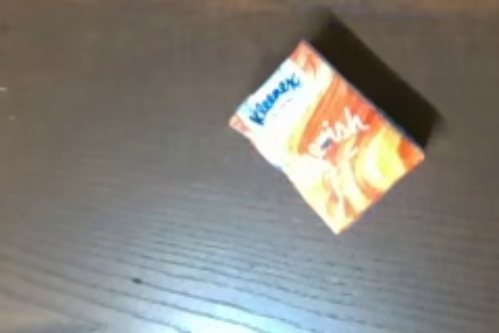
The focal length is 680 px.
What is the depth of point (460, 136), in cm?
30.4
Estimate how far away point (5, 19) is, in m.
0.39
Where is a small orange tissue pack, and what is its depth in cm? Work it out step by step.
Position in the image: (312, 123)
Edge pixels: (269, 81), (382, 194)
Size in the image = √((382 − 269)² + (194 − 81)²) = 160 px
Actual size ≈ 6.9 cm
Depth = focal length × actual size / size in the image = 680 × 6.9 / 160 = 29.3 cm
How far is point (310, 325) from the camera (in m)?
0.34
